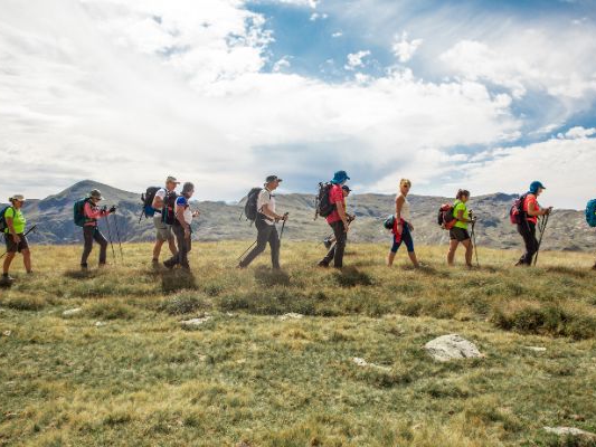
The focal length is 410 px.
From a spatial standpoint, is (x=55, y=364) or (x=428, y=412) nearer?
(x=428, y=412)

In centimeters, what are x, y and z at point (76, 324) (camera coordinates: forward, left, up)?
(1061, 583, -267)

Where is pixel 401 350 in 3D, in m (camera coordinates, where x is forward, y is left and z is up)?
(8.76, -2.23, -2.73)

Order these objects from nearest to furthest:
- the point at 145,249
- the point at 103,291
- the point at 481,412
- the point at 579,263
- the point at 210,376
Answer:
1. the point at 481,412
2. the point at 210,376
3. the point at 103,291
4. the point at 579,263
5. the point at 145,249

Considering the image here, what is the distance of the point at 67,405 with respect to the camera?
242 inches

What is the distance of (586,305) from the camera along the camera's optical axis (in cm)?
1162

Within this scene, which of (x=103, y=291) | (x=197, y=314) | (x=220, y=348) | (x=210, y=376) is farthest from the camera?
(x=103, y=291)

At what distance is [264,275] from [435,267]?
6669mm

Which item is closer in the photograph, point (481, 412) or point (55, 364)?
point (481, 412)

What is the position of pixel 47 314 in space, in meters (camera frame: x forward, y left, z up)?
(11.54, 7.19, -2.62)

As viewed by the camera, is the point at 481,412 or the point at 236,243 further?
the point at 236,243

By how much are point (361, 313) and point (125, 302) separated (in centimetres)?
725

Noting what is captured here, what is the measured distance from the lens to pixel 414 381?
7.55 metres

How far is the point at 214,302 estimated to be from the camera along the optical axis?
12504 mm

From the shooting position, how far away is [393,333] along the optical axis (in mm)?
10023

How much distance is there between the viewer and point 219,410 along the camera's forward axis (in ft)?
20.1

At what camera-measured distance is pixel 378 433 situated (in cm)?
558

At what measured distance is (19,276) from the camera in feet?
49.7

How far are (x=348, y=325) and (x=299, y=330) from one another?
57.8 inches

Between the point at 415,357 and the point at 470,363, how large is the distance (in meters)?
1.04

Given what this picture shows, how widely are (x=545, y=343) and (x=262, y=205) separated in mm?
9546

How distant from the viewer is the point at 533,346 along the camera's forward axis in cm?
916

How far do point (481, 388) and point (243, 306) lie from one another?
717cm
